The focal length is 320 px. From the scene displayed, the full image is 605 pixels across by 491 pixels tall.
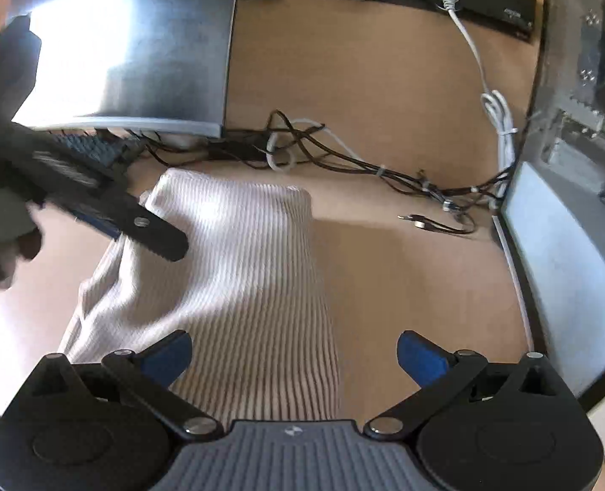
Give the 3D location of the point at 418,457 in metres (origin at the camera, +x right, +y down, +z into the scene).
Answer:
(0.022, 0.039, 0.046)

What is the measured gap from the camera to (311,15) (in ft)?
1.313

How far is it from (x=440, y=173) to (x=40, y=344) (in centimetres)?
55.5

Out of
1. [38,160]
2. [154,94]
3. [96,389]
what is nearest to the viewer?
[96,389]

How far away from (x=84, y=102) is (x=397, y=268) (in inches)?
20.61

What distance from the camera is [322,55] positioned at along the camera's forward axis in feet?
1.415

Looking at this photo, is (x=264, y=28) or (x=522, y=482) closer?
(x=522, y=482)

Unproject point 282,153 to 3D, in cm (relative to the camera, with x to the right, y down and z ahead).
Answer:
(-3.0, -14.5, 48.4)

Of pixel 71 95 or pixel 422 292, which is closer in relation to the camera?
pixel 422 292

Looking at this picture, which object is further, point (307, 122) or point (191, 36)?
point (307, 122)

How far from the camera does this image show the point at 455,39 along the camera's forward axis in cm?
34.6

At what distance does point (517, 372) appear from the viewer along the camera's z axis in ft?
0.225

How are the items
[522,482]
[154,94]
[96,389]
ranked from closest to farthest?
[522,482] < [96,389] < [154,94]

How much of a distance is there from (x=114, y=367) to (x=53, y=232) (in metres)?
0.372

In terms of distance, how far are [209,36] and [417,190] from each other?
363 millimetres

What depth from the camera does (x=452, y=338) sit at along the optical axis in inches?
9.50

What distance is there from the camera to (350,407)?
0.184 m

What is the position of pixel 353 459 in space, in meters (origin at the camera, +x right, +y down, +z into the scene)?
(0.009, 0.037, 0.046)

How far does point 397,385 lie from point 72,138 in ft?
2.087

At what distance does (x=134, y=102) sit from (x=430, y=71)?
0.423m

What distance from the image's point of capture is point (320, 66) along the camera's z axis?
1.452 feet

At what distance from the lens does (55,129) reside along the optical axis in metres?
0.437

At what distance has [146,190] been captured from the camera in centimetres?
41.3
